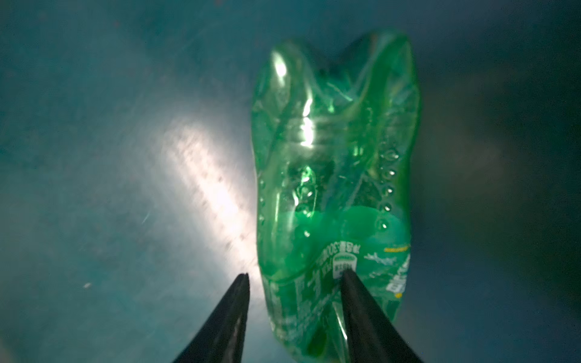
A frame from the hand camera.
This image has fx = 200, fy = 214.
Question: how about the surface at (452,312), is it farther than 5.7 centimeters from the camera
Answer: Yes

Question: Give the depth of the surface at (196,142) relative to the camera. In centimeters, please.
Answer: Approx. 11.2 centimeters

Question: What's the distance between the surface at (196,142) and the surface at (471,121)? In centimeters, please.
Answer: Approx. 14.2 centimeters

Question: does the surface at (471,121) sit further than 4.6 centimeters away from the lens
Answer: Yes

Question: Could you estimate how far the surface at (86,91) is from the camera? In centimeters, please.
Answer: Approx. 11.3 centimeters

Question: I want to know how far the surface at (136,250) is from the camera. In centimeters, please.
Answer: Approx. 12.5 centimeters

